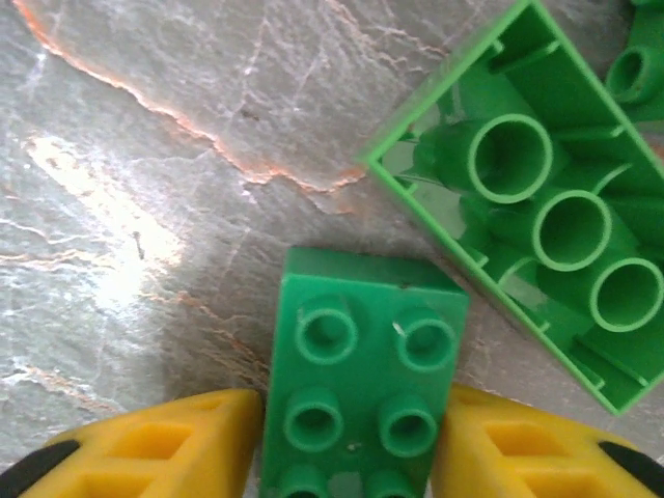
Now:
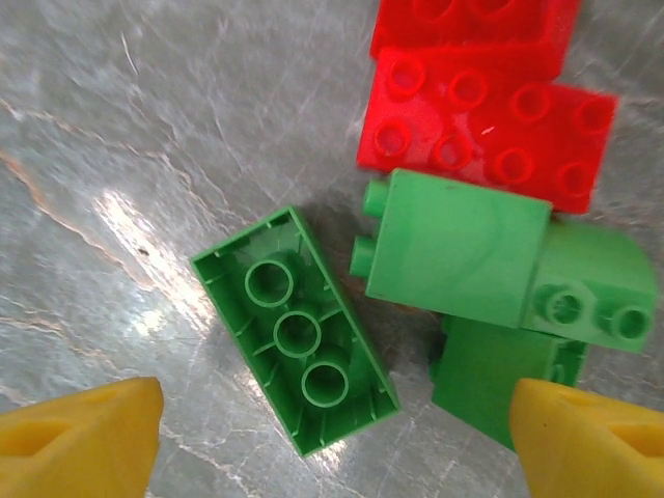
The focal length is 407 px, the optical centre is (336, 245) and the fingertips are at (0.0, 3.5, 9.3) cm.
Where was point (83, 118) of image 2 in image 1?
out of view
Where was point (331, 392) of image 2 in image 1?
[637, 304]
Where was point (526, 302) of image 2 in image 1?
out of view
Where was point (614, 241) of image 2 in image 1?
out of view
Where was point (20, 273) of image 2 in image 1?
[26, 175]
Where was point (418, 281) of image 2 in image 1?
out of view
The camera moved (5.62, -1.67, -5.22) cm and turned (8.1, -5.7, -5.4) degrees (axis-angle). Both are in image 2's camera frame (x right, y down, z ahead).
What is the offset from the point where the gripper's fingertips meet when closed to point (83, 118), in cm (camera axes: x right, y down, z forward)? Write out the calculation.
Match in image 1: out of view, so can't triangulate
Estimated depth ≈ 12.8 cm
Right of the camera = (x - centre x) × depth / focal length = (83 - 336) × 12.8 / 407 = -8.0 cm
Down from the camera = (y - centre y) × depth / focal length = (118 - 245) × 12.8 / 407 = -4.0 cm
From the fingertips = (right, down, depth) - fingertips = (-8.0, -4.0, 12.8) - (0.0, 3.5, 9.3) = (-8.0, -7.5, 3.5) cm
Would the fingertips close on that exact spot? no
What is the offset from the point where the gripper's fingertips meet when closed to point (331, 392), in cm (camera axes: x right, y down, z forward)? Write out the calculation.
Match in image 1: (637, 304)
Lens distortion: small
With the camera's turn undone = (637, 304) rotated by (-8.1, 5.7, 5.4) degrees = (708, 406)
Disparity in x = 708 - 331 = 377 px
Pixels from centre = 708 - 336 = 372 px
Depth = (focal length × move right - pixels from centre × move ahead) / disparity = (407 × 5.62 - 372 × (-5.22)) / 377 = (2287.34 - (-1941.84)) / 377 = 4229.18 / 377 = 11.2 cm
Right of the camera = (x - centre x) × depth / focal length = (331 - 336) × 11.2 / 407 = -0.1 cm
Down from the camera = (y - centre y) × depth / focal length = (392 - 245) × 11.2 / 407 = 4.0 cm
From the fingertips = (right, down, depth) - fingertips = (-0.1, 4.0, 11.2) - (0.0, 3.5, 9.3) = (-0.1, 0.5, 1.9) cm
Would the fingertips close on that exact spot? maybe
